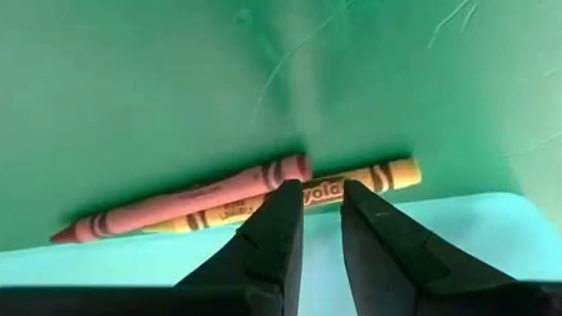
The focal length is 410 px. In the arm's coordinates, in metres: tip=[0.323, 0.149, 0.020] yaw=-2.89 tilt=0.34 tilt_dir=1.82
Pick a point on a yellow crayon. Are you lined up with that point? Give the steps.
Yellow crayon: pixel (395, 174)
Where the gripper would land: (325, 148)
Gap right in the picture ≈ 0.023 m
Gap up in the picture ≈ -0.008 m
Picture right, in the arm's axes = (cos(yaw), sin(yaw)) = (cos(-2.89), sin(-2.89)) = (-0.969, -0.249)
Picture up, in the arm's axes = (-sin(yaw), cos(yaw)) = (0.249, -0.969)
Move = gap right × picture right + gap up × picture up = 0.023 × (-0.969, -0.249) + (-0.008) × (0.249, -0.969) = (-0.024, 0.002) m
Target = tip + move = (0.323, 0.149) + (-0.024, 0.002) = (0.299, 0.151) m
Distance to move = √((-0.024)² + 0.002²) = 0.024 m
Lined up (within 0.02 m)? 0.024 ≥ 0.02, so no
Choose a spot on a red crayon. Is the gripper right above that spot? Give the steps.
Red crayon: pixel (259, 179)
Where the gripper would land: (325, 148)
Gap right in the picture ≈ -0.020 m
Gap up in the picture ≈ -0.007 m
Picture right, in the arm's axes = (cos(yaw), sin(yaw)) = (cos(-2.89), sin(-2.89)) = (-0.969, -0.249)
Picture up, in the arm's axes = (-sin(yaw), cos(yaw)) = (0.249, -0.969)
Move = gap right × picture right + gap up × picture up = -0.020 × (-0.969, -0.249) + (-0.007) × (0.249, -0.969) = (0.018, 0.012) m
Target = tip + move = (0.323, 0.149) + (0.018, 0.012) = (0.341, 0.161) m
Distance to move = √(0.018² + 0.012²) = 0.022 m
Lined up (within 0.02 m)? 0.022 ≥ 0.02, so no
